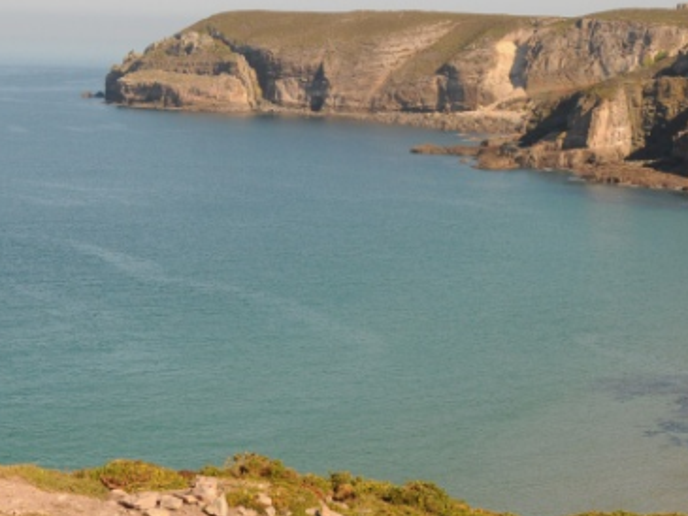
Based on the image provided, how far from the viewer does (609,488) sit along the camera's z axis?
4207cm

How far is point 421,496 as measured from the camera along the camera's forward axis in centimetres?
1894

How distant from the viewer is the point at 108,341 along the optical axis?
55.1 m

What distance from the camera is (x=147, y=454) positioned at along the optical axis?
135ft

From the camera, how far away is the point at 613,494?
136 feet

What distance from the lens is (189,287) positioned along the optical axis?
225 ft

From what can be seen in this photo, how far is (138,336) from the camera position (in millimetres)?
56546

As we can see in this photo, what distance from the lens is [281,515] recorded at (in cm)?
1564

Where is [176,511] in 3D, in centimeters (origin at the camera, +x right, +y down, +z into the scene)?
(-223, 336, 1525)

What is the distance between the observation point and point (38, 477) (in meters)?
16.4
